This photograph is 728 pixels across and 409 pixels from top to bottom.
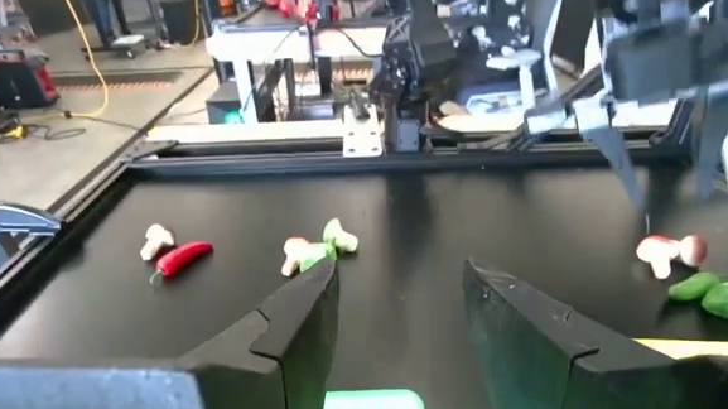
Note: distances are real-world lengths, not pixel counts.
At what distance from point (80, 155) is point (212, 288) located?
2.913m

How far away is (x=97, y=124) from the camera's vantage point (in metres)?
3.099

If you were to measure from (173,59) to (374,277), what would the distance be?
496.8 centimetres

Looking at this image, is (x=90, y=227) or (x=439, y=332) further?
(x=90, y=227)

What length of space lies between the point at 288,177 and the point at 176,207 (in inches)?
5.29

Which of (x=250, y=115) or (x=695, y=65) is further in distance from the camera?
(x=250, y=115)

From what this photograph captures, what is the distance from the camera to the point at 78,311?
1.090 feet

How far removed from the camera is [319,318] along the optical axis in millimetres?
77

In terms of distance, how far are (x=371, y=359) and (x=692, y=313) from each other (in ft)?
0.818

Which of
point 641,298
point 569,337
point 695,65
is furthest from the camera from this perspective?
point 641,298

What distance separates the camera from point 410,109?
50.2 cm

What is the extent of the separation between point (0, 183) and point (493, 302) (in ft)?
10.235

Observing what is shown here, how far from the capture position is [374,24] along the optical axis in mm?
1412

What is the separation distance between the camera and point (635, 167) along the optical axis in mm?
508

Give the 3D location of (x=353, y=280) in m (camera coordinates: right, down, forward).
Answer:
(-0.009, 0.066, 0.352)

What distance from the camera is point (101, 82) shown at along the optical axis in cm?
395.3

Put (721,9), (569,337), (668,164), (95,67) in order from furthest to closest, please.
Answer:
(95,67) → (668,164) → (721,9) → (569,337)

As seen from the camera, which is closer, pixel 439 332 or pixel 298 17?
pixel 439 332

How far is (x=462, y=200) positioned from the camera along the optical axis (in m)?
0.455

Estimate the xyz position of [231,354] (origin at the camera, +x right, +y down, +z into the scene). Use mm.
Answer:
(-19, 21, 58)

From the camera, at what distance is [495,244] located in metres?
0.387

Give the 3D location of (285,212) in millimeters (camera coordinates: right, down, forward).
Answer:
(-85, 9, 449)

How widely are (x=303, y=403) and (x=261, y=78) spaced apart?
67.52 inches
